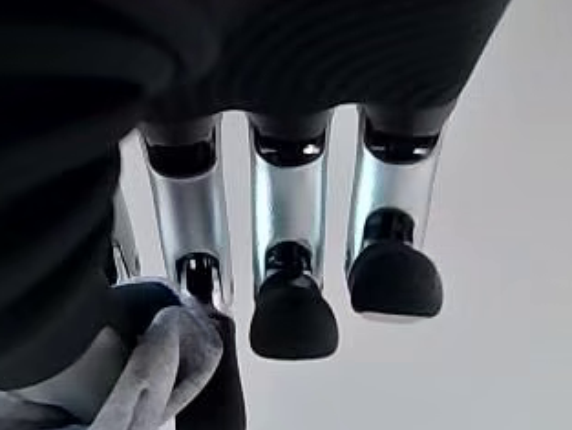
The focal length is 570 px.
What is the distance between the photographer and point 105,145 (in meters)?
0.068

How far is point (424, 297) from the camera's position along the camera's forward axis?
0.430 ft

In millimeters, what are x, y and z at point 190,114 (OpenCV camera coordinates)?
(-16, -16, 98)

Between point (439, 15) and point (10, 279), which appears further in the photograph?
point (439, 15)

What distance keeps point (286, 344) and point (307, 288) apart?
16 mm

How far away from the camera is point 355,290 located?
131 mm

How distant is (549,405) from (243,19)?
0.436 metres

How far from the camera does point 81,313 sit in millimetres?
77

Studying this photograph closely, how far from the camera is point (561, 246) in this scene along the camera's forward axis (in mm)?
446

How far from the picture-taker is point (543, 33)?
1.588 feet

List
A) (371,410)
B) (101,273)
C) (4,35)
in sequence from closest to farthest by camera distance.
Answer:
(4,35) < (101,273) < (371,410)

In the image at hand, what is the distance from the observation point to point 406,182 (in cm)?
13.4

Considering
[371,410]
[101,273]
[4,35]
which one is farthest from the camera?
[371,410]

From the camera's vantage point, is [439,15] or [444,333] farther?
[444,333]

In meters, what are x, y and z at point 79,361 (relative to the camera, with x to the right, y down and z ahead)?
(-0.033, 0.023, 0.088)

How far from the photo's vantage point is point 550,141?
1.521 ft

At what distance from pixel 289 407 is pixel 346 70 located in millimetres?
384

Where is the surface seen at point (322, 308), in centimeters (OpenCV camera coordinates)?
(0.9, 2.3, 13.8)

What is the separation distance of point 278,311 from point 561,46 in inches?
17.04

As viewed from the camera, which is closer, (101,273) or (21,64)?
(21,64)

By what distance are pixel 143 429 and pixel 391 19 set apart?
0.254ft

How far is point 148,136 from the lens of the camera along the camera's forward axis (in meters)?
0.127
